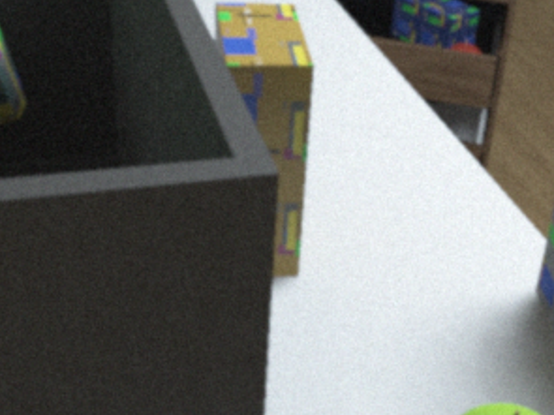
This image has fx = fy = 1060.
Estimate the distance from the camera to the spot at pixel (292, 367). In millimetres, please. 626 millimetres
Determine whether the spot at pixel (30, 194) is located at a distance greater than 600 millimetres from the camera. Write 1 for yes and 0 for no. 0
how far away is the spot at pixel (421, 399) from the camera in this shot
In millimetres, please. 607 millimetres
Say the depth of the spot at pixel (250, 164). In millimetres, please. 391 millimetres
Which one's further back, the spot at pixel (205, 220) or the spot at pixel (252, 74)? The spot at pixel (252, 74)
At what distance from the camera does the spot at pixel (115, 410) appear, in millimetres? 430 millimetres
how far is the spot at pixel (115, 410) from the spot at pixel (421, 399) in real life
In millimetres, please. 232 millimetres
